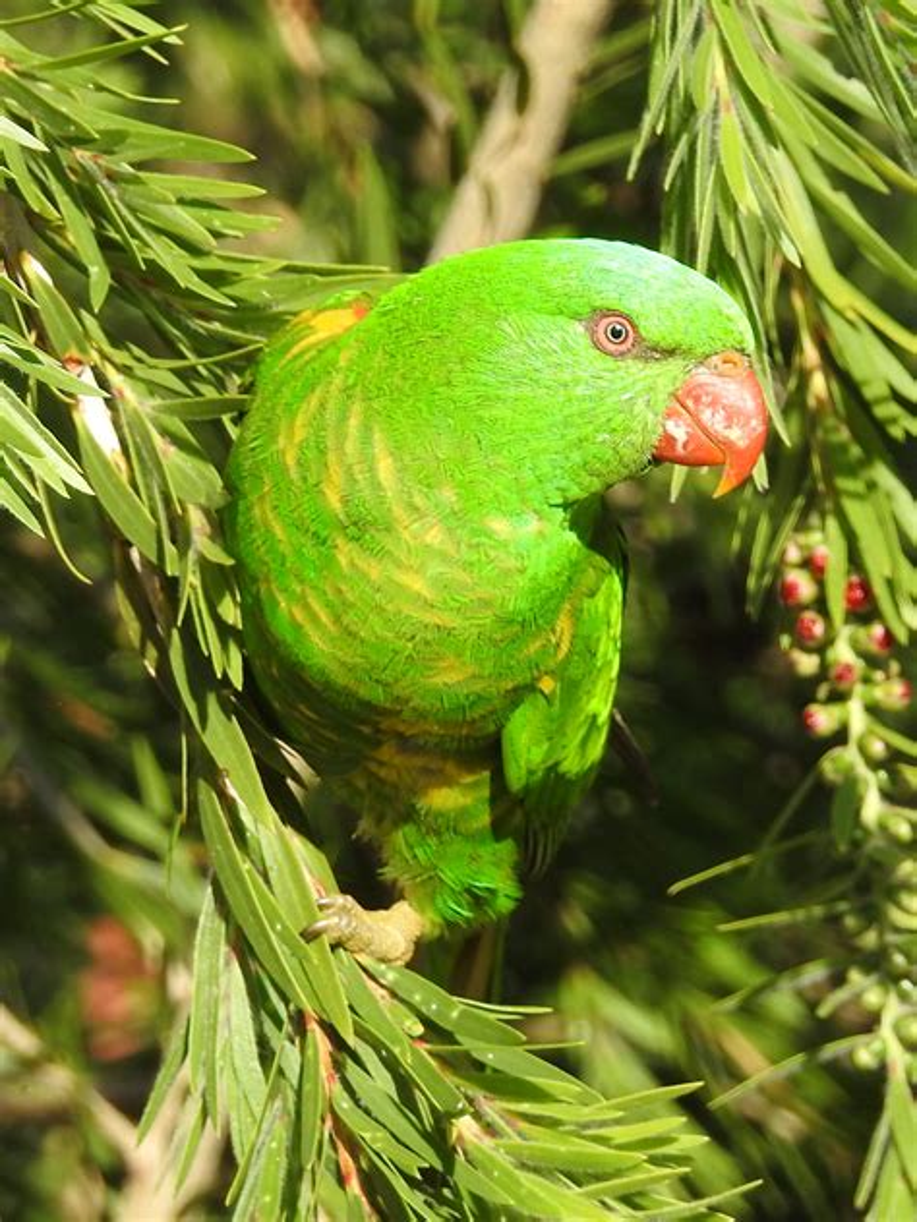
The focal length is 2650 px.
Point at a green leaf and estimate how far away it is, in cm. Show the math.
Location: (207, 1006)
Endpoints: (209, 888), (211, 1120)
Size in the image = √((211 - 209)² + (1120 - 888)²) = 232 px
True size ≈ 4.4 cm
Distance from the camera = focal length · true size / size in the image = 2650 · 4.4 / 232 = 50.3 cm
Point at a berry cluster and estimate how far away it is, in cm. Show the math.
Location: (838, 648)
Endpoints: (796, 540), (865, 706)
Size in the image = √((865 - 796)² + (706 - 540)²) = 180 px
True size ≈ 3.7 cm
Distance from the camera = focal length · true size / size in the image = 2650 · 3.7 / 180 = 54.5 cm
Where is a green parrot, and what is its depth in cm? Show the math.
Location: (471, 548)
Endpoints: (349, 948), (563, 240)
Size in the image = √((563 - 349)² + (948 - 240)²) = 740 px
True size ≈ 15.7 cm
Distance from the camera = focal length · true size / size in the image = 2650 · 15.7 / 740 = 56.2 cm
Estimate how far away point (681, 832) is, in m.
0.685
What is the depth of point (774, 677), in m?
0.716
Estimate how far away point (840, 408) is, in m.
0.557
